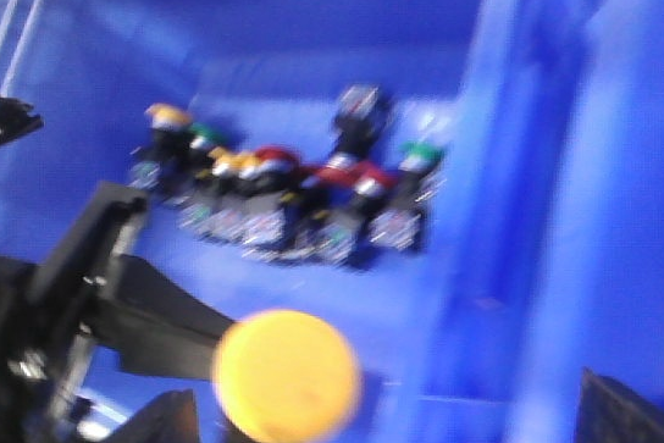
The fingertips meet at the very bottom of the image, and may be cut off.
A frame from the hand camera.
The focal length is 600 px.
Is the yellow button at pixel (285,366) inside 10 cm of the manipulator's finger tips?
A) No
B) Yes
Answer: B
